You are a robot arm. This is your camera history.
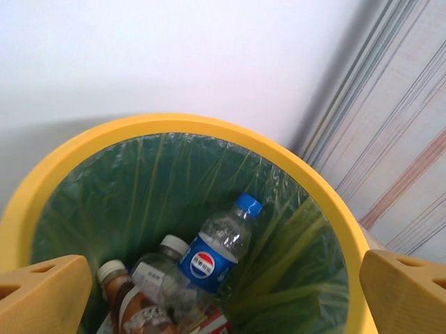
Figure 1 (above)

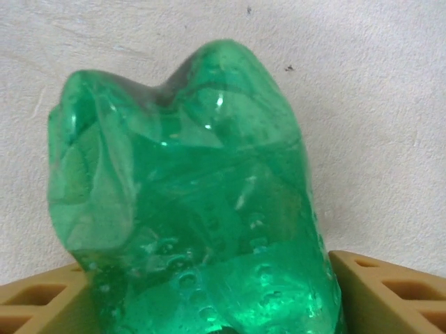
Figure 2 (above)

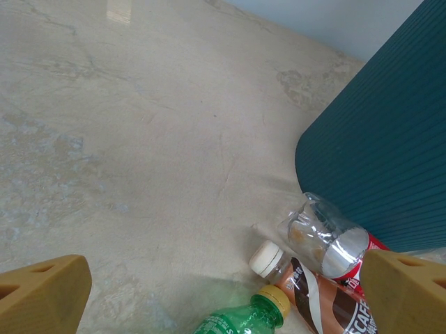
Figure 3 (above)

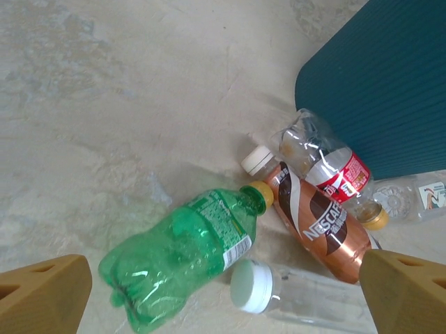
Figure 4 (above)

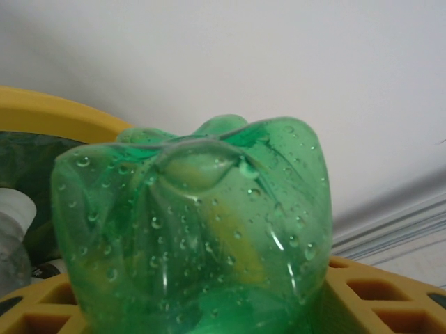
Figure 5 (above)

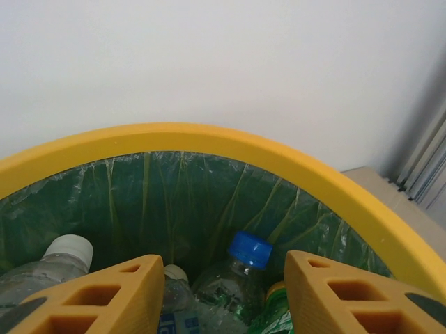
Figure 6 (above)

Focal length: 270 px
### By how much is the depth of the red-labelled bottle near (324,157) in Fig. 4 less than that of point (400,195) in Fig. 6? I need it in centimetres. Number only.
29.6

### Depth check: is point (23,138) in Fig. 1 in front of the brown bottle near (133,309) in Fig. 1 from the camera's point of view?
No

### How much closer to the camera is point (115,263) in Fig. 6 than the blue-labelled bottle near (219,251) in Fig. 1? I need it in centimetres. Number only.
6.2

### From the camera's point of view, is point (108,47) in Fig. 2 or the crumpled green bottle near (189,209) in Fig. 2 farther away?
point (108,47) in Fig. 2

